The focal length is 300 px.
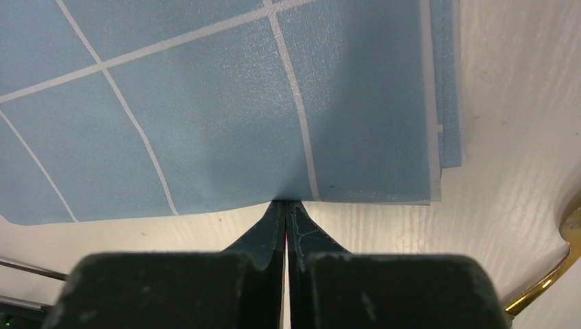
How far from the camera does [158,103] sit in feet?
0.443

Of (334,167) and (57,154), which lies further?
(57,154)

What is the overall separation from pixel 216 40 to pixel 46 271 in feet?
1.013

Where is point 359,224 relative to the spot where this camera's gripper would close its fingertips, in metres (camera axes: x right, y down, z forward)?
(0.037, 0.013, 0.000)

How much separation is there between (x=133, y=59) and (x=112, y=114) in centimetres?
3.6

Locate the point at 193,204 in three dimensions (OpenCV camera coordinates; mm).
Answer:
(-55, 22, 171)

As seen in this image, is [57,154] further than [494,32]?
Yes

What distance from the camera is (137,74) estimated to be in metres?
0.129

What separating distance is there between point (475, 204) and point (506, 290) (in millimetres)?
64

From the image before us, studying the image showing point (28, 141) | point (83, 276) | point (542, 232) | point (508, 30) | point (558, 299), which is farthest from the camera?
point (28, 141)

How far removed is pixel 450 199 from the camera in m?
0.128

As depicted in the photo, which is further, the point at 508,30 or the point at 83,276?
the point at 508,30

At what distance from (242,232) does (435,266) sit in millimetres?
151

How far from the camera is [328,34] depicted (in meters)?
0.100

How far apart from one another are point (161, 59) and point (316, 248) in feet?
0.322

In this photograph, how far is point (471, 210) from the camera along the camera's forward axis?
0.129 metres

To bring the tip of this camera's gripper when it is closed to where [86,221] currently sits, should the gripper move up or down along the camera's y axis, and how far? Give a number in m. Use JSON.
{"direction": "down", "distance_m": 0.022}

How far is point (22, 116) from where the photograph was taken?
0.159 m

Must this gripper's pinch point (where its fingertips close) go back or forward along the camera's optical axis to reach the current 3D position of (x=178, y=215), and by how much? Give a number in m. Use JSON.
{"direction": "forward", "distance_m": 0.031}

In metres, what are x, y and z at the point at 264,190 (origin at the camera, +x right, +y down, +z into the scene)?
(-0.012, 0.013, 0.149)

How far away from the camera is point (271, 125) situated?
0.126 m

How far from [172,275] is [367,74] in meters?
0.093

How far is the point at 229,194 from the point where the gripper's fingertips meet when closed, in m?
0.032

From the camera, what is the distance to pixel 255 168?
143 millimetres

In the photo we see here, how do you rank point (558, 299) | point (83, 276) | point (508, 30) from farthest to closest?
1. point (558, 299)
2. point (508, 30)
3. point (83, 276)

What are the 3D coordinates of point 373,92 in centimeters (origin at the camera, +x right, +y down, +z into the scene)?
(3.1, -2.7, 10.7)

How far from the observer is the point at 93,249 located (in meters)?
0.235
